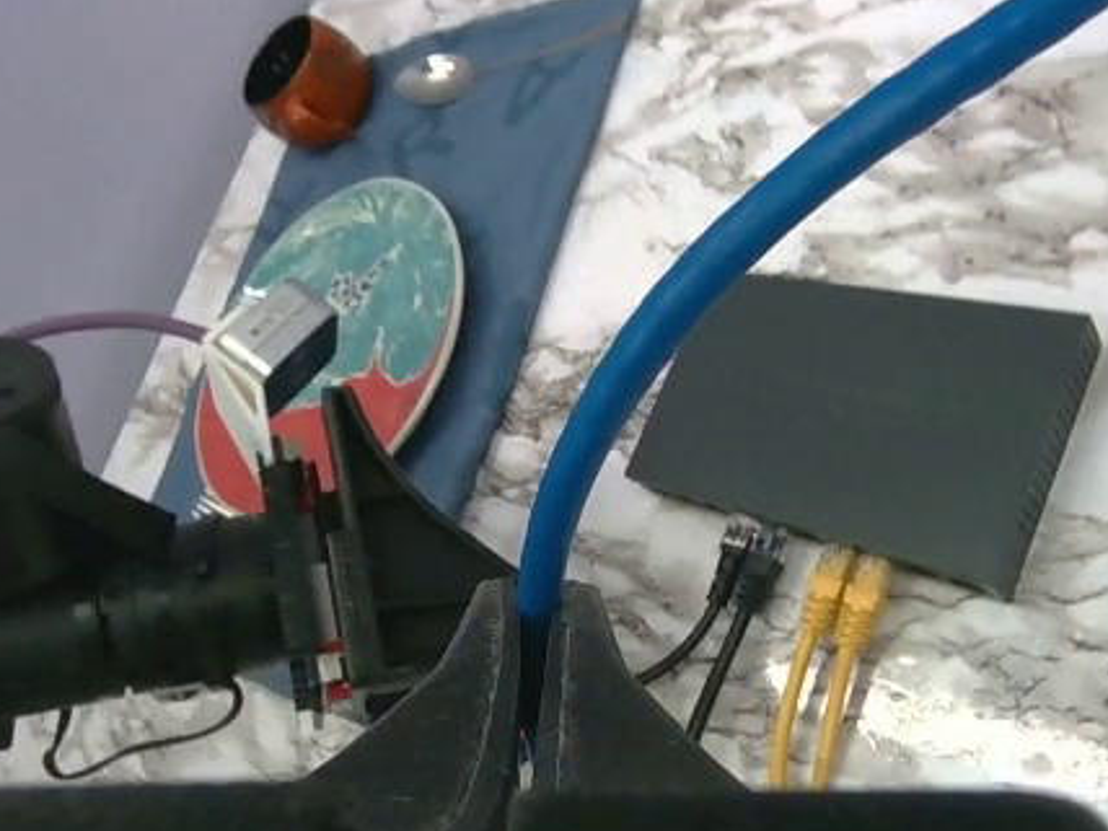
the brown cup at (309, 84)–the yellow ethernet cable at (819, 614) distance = 48.1 centimetres
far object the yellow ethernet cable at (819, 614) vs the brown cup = the brown cup
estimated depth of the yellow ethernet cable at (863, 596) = 36.1 centimetres
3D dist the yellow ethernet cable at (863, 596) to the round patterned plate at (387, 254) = 36.5 centimetres
